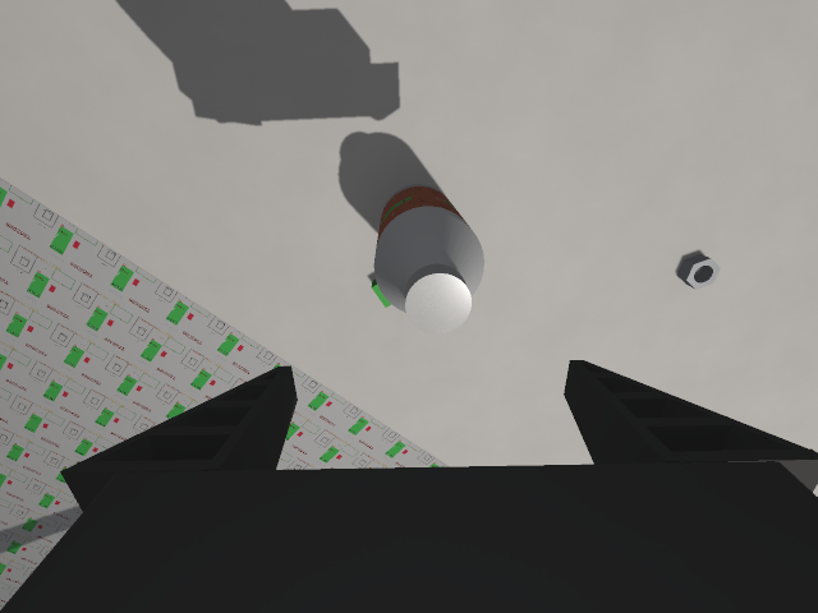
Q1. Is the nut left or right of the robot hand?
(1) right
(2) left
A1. (1)

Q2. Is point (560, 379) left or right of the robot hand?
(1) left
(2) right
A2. (2)

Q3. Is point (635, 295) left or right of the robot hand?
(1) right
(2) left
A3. (1)

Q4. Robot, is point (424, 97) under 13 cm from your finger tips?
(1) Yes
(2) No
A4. (2)

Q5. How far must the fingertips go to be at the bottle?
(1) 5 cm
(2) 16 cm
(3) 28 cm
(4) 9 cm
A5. (4)

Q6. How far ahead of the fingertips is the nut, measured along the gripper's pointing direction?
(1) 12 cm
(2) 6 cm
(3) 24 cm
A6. (3)

